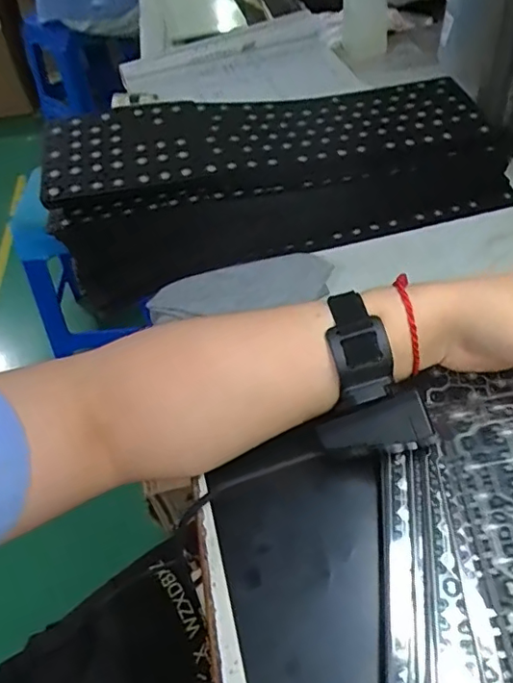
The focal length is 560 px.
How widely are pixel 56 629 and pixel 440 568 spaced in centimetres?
42.9

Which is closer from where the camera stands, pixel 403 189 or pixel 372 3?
pixel 403 189

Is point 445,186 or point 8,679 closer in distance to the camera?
point 8,679

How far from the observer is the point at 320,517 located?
13.84 inches

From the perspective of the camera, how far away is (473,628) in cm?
28.0

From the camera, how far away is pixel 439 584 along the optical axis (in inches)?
11.70

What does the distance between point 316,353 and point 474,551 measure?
14.5 cm

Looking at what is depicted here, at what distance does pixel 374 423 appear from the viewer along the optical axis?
343 millimetres

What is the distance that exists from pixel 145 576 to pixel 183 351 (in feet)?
1.075

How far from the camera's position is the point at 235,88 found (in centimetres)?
85.9

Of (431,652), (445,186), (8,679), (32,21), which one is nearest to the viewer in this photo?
(431,652)

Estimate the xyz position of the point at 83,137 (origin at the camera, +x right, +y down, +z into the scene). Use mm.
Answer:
(-175, -207, 571)

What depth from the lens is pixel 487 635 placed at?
27.6cm

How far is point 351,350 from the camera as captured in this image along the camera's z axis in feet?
1.123

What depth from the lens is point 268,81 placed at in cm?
88.0

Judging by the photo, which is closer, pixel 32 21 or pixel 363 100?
pixel 363 100

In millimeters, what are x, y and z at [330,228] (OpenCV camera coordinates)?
(73, -110, 540)

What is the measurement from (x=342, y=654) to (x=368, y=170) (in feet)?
1.380

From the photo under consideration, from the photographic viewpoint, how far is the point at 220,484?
36.1 cm

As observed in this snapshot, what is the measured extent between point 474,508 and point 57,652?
407 mm

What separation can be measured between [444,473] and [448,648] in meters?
0.098

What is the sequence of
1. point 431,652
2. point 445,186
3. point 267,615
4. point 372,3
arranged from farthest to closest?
point 372,3 > point 445,186 > point 267,615 > point 431,652

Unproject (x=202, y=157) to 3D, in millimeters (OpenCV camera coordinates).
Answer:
(-52, -178, 539)
